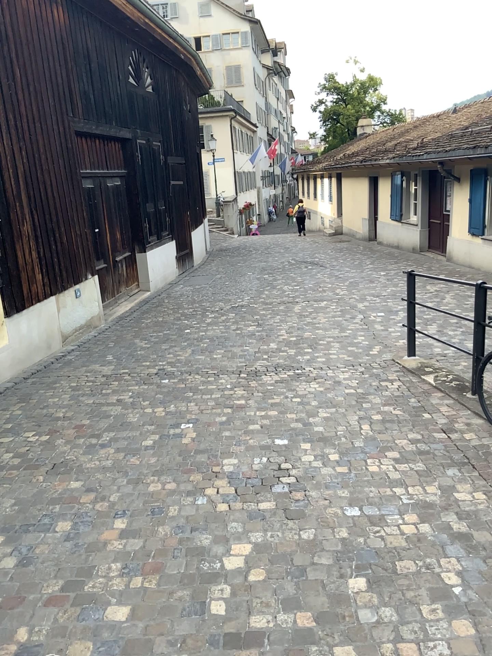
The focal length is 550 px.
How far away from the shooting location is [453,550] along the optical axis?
260cm

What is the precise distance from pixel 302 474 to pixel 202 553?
3.23 feet

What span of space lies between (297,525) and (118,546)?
0.94m

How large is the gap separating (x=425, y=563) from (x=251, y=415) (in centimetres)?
219

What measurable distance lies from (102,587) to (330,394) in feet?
9.36

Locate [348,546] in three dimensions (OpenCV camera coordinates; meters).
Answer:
(0.51, 1.11, 2.69)

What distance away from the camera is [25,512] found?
319cm

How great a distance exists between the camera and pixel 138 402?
16.4ft

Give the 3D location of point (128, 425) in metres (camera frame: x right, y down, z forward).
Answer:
(-0.95, 0.85, 4.45)

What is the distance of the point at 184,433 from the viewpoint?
423 cm

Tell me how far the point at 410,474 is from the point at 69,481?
2169 millimetres

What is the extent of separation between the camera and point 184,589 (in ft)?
8.00

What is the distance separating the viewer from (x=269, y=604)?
90.7 inches

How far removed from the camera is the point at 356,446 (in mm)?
3836

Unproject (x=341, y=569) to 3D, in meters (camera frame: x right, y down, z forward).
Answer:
(0.44, 1.14, 2.51)

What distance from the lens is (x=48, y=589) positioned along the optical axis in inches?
97.6

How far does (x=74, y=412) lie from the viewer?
482 cm
